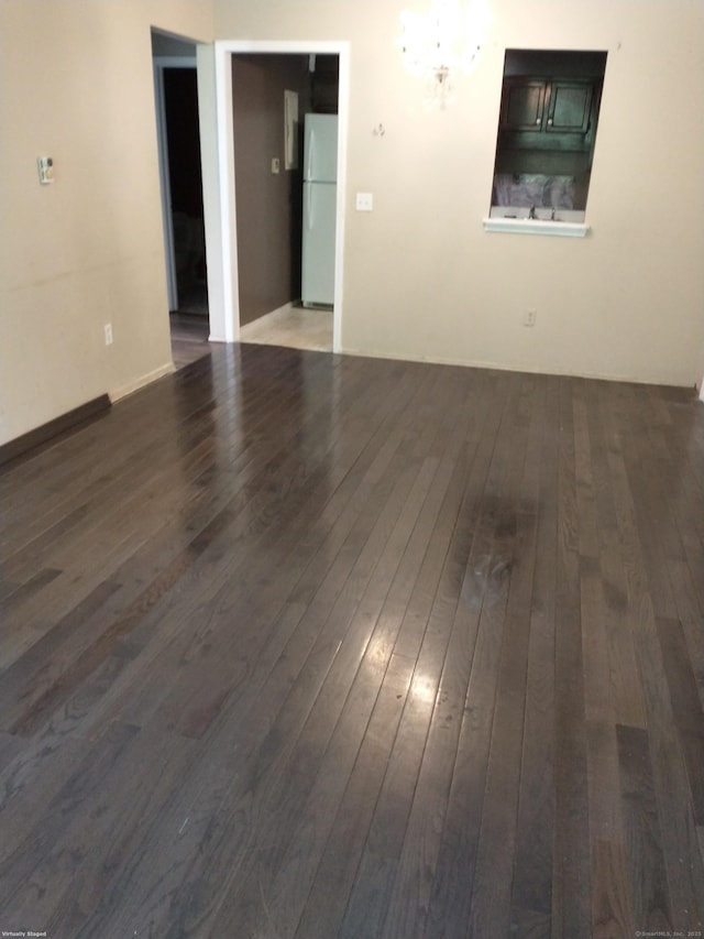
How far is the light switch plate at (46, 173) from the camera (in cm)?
334.8
